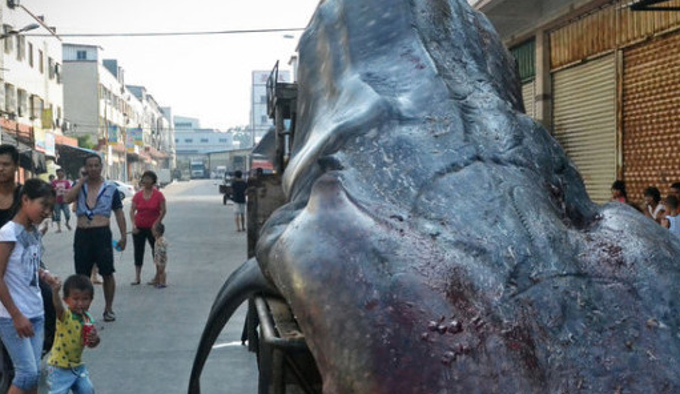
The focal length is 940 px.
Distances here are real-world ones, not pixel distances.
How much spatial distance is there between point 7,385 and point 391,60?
3377mm

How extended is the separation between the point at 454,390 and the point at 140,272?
1067cm

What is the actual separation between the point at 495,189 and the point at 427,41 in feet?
4.96

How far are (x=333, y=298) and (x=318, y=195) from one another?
53 cm

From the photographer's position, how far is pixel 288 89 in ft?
23.0

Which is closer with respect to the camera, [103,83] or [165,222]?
[165,222]

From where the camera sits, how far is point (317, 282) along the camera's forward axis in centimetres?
308

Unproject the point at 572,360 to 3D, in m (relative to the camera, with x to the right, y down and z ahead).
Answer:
(0.66, 0.46, 2.64)

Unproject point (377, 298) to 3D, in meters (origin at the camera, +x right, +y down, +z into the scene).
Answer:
(0.11, 0.31, 2.86)

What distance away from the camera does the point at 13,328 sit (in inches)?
204

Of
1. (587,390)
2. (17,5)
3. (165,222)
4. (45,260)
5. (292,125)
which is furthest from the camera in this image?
(17,5)

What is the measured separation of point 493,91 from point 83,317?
2753 millimetres

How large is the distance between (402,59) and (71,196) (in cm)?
559

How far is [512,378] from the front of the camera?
2.60 m

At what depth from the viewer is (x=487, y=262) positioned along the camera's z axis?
2.93 m

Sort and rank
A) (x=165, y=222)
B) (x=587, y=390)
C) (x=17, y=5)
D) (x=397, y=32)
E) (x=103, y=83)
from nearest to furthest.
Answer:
(x=587, y=390) → (x=397, y=32) → (x=165, y=222) → (x=17, y=5) → (x=103, y=83)

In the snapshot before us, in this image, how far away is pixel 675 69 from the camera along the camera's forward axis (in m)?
13.3

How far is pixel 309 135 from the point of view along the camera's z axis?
4765 millimetres

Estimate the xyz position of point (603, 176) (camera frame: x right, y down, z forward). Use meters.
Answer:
(4.53, -0.35, 16.14)

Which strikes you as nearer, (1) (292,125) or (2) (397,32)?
(2) (397,32)

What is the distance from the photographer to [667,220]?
10875 mm

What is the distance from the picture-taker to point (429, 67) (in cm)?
434

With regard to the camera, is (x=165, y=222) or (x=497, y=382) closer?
(x=497, y=382)
